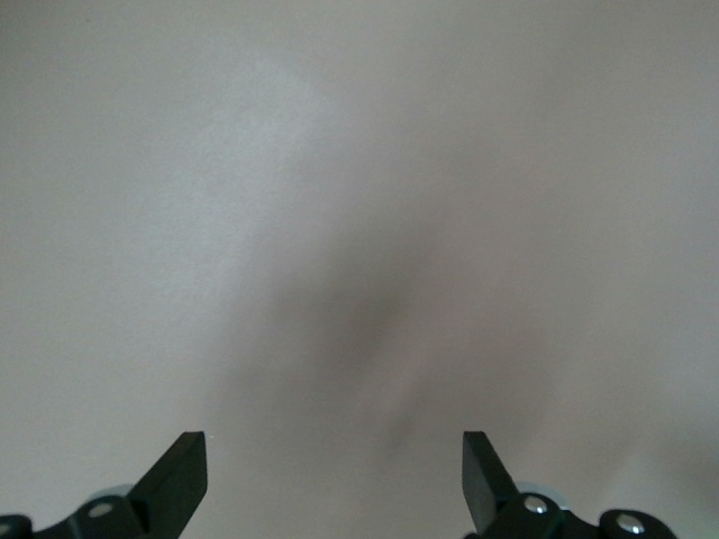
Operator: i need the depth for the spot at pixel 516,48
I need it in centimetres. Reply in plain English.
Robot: In this image, the depth of the spot at pixel 516,48 is roughly 34cm.
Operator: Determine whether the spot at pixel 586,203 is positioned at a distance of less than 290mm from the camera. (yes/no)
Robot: No.
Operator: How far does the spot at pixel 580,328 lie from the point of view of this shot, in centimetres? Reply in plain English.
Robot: The distance between the lens and the spot at pixel 580,328 is 37cm.
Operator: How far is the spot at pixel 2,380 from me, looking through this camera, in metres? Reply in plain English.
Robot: Seen from the camera, the spot at pixel 2,380 lies at a depth of 0.30m.
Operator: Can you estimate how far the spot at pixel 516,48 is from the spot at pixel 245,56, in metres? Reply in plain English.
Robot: Measured point to point, the spot at pixel 245,56 and the spot at pixel 516,48 are 0.21m apart.
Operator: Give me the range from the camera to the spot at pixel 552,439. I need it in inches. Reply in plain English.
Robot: In camera coordinates, the spot at pixel 552,439 has a depth of 15in.
